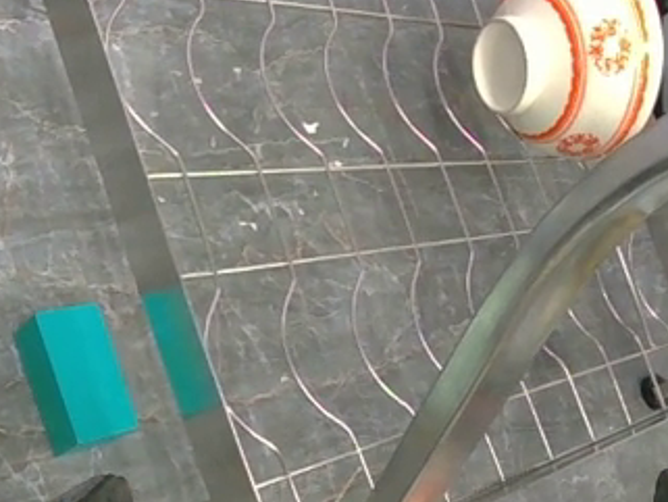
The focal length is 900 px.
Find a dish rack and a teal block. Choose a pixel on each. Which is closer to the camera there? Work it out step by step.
Dish rack: at (329, 194), depth ≈ 46.4 cm
Teal block: at (71, 367), depth ≈ 32.3 cm
Depths: 32.3 < 46.4
Answer: teal block
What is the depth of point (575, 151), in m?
0.48
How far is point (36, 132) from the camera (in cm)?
36.5
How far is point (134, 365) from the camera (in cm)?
36.5
